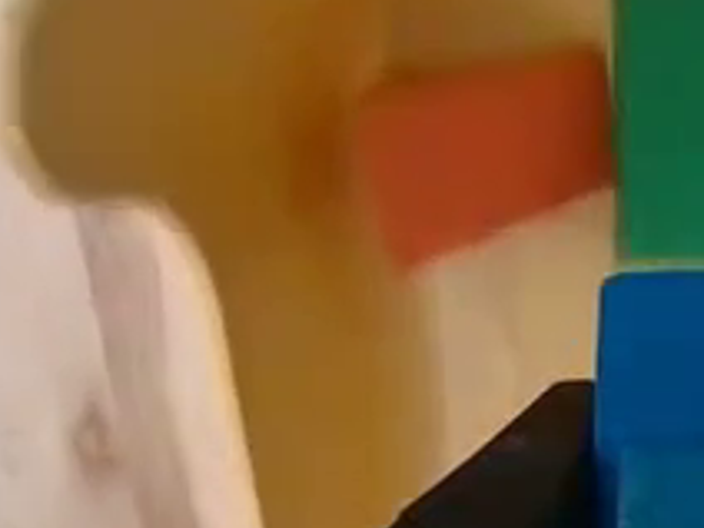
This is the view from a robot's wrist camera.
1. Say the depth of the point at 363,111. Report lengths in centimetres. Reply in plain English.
Along the camera's viewing axis, the point at 363,111 is 19.5 centimetres out.
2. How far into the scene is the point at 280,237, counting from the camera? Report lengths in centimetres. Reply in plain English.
The point at 280,237 appears at a camera distance of 18.8 centimetres.
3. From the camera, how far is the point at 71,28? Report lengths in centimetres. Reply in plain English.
In this image, the depth of the point at 71,28 is roughly 11.4 centimetres.
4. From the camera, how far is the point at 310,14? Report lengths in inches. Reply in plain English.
The range from the camera to the point at 310,14 is 8.1 inches.
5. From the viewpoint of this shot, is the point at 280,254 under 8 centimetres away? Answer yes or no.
No.
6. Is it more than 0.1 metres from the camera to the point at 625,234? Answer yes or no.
Yes.
